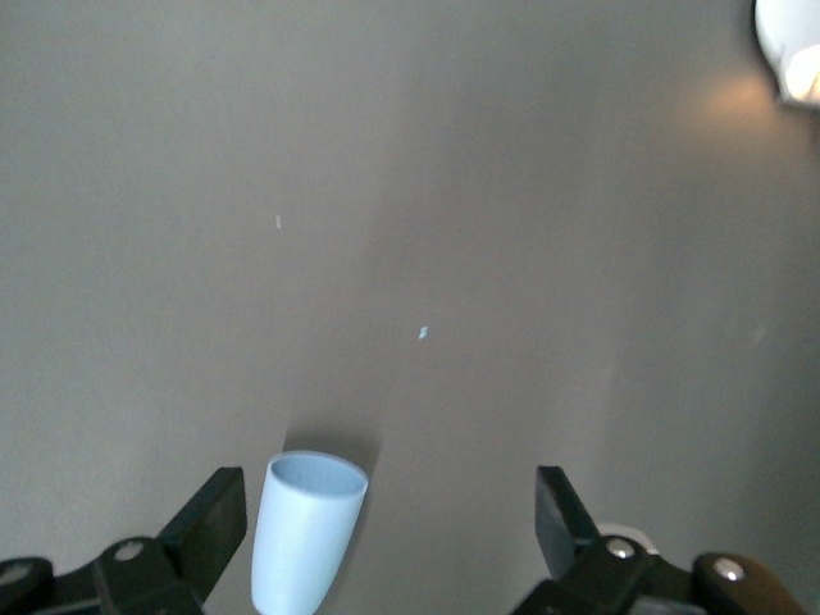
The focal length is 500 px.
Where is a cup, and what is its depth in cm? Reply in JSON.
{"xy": [304, 531], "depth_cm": 35.0}
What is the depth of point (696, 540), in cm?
53.3
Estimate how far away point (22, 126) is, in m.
0.36
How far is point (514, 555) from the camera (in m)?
0.48
